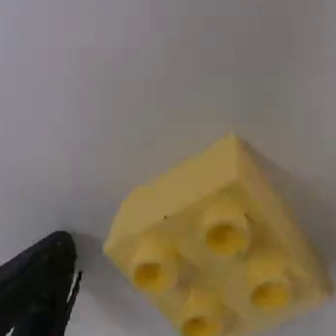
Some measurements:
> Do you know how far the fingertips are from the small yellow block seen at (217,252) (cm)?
2.5 cm
